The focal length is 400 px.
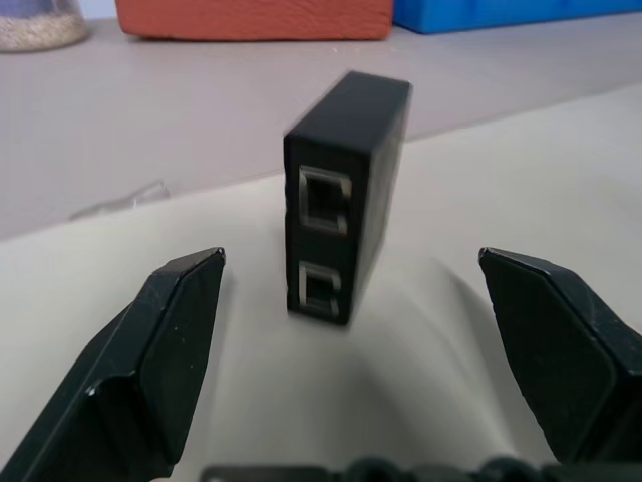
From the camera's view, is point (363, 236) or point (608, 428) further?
point (363, 236)

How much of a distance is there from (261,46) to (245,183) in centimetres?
24.2

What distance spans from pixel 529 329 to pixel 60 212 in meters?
0.164

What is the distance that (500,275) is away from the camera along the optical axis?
0.307 feet

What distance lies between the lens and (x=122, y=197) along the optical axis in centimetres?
16.1

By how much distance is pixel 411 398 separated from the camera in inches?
3.65

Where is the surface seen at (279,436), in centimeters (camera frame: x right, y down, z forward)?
(-0.9, 4.2, 8.5)

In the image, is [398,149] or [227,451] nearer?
[227,451]

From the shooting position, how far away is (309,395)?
0.304ft

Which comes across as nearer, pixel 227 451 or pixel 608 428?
pixel 608 428

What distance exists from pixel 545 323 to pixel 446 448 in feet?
0.111

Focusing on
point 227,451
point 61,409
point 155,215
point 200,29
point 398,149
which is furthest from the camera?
point 200,29

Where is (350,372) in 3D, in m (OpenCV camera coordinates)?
(0.008, 0.032, 0.098)

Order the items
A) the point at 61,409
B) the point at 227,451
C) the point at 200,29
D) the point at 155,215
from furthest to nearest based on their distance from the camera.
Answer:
the point at 200,29
the point at 155,215
the point at 227,451
the point at 61,409

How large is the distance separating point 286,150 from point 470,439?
73mm

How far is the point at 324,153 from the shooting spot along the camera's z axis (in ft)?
0.253

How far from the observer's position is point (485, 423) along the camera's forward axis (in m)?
0.088

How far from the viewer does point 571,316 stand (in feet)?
0.220

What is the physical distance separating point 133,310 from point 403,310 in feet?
0.239

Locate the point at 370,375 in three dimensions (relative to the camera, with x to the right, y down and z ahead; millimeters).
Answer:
(12, 33, 98)

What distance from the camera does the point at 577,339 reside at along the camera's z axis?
0.065m

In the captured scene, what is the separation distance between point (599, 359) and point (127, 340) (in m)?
0.074

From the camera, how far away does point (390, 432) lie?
86 millimetres
